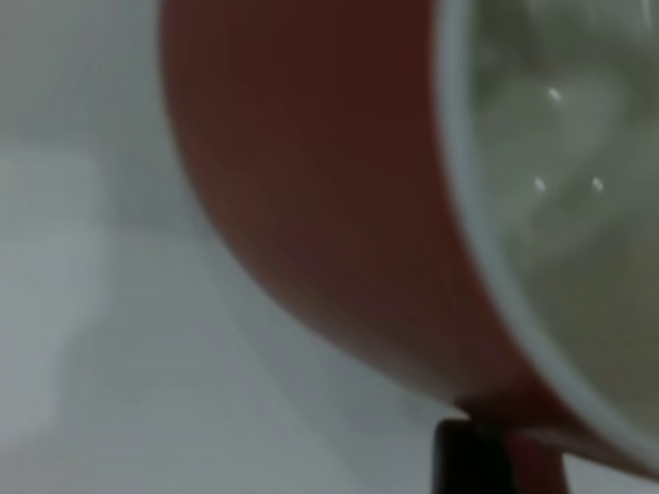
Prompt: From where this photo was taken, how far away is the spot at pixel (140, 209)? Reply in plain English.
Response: Maybe 6.2 inches.

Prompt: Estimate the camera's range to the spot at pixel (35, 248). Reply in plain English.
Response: Approximately 6.1 inches.

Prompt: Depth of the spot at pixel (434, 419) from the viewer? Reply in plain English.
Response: It's about 7.4 inches away.

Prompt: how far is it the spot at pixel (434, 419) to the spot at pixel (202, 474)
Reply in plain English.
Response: They're about 1.7 inches apart.

